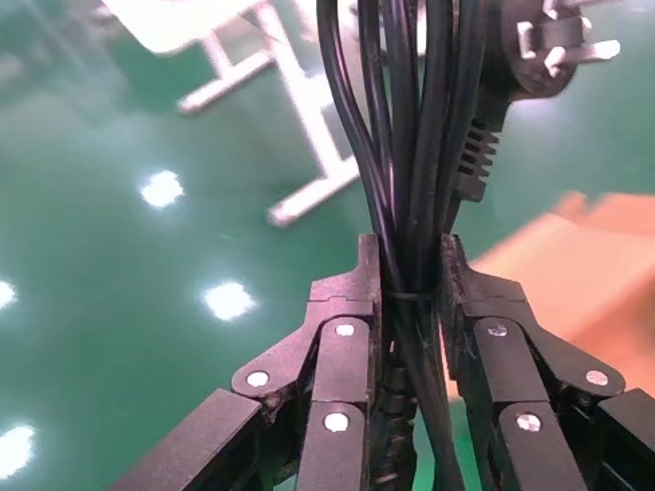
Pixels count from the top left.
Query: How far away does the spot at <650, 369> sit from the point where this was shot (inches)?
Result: 17.8 inches
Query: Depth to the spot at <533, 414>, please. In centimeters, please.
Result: 9.3 centimeters
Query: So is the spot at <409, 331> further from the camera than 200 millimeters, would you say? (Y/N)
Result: N
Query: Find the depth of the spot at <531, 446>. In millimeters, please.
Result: 87 millimeters
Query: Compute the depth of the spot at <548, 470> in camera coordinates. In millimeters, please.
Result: 82 millimeters
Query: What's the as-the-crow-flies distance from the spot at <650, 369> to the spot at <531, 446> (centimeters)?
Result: 43.9 centimeters
